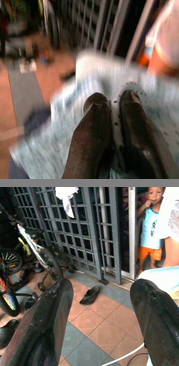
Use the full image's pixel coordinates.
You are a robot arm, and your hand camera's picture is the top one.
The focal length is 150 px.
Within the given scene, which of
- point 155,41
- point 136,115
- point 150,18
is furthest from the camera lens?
point 150,18

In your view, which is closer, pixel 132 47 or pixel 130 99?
pixel 130 99

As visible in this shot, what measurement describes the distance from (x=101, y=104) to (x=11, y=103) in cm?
104.2

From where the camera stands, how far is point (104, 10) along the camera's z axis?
0.993 metres

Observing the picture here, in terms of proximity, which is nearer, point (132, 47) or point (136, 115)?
point (136, 115)

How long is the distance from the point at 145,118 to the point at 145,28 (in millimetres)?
981

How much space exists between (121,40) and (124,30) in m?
0.066

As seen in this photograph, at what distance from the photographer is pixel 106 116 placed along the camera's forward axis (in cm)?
6.9

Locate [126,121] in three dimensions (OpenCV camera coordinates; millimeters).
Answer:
(16, 14, 66)

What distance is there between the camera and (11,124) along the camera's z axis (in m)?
0.889

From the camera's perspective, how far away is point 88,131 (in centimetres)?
6.2

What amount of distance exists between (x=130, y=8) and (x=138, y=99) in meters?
0.953

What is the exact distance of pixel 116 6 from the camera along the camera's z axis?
935 millimetres

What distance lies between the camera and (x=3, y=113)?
92.9 centimetres

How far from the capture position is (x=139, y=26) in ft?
3.021

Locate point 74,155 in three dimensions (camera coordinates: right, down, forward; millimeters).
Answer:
(-5, 25, 57)

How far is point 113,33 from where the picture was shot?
1017mm
